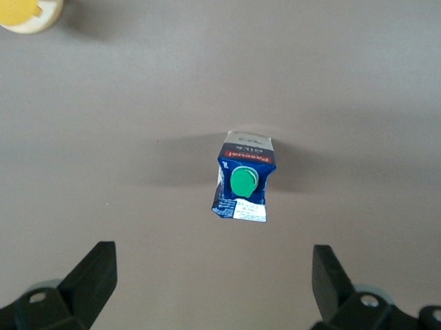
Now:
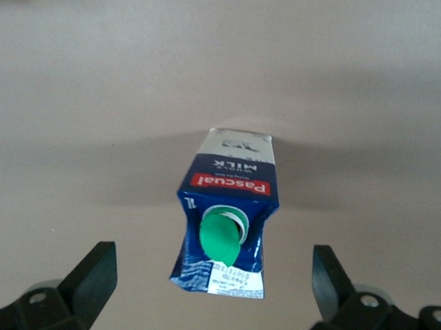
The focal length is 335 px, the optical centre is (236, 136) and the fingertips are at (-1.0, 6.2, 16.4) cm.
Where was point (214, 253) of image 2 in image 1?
[239, 191]
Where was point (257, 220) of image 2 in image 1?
[263, 175]
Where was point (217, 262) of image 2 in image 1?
[239, 200]
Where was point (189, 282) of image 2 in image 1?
[223, 211]
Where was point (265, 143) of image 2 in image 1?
[267, 141]
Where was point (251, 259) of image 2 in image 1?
[259, 198]
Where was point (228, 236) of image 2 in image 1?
[247, 181]
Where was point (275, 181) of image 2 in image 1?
[274, 158]
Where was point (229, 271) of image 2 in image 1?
[246, 205]
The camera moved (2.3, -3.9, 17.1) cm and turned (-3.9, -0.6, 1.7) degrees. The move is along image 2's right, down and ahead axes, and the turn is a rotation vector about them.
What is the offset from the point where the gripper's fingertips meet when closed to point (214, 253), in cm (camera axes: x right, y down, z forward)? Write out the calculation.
Same point in image 1: (239, 191)
Lens distortion: small
Corrected for the turn = (239, 191) rotated by (3.9, 0.6, -1.7) degrees = (244, 168)
Disparity in y = 168 - 253 = -85 px
Pixels from centre = 168 - 136 = 32 px
Depth = (focal length × move down - pixels from centre × move ahead) / disparity = (335 × (-3.9) - 32 × 17.1) / (-85) = (-1306.5 - 547.2) / (-85) = -1853.7 / (-85) = 21.8 cm
Right of the camera = (x - centre x) × depth / focal length = (214 - 236) × 21.8 / 335 = -1.4 cm
Down from the camera = (y - centre y) × depth / focal length = (253 - 136) × 21.8 / 335 = 7.6 cm
From the fingertips = (right, down, depth) - fingertips = (-1.4, 7.6, 21.8) - (-1.0, 6.2, 16.4) = (-0.4, 1.4, 5.4) cm
Would the fingertips close on that exact spot? no
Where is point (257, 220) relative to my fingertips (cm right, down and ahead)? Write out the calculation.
Same point in image 1: (263, 175)
Lens distortion: small
Corrected for the turn = (263, 175) rotated by (3.9, 0.6, -1.7) degrees = (267, 151)
Disparity in y = 151 - 220 = -69 px
Pixels from centre = 151 - 136 = 15 px
Depth = (focal length × move down - pixels from centre × move ahead) / disparity = (335 × (-3.9) - 15 × 17.1) / (-69) = (-1306.5 - 256.5) / (-69) = -1563 / (-69) = 22.7 cm
Right of the camera = (x - centre x) × depth / focal length = (257 - 236) × 22.7 / 335 = 1.4 cm
Down from the camera = (y - centre y) × depth / focal length = (220 - 136) × 22.7 / 335 = 5.7 cm
From the fingertips = (right, down, depth) - fingertips = (1.4, 5.7, 22.7) - (-1.0, 6.2, 16.4) = (2.4, -0.5, 6.3) cm
Would the fingertips close on that exact spot? no
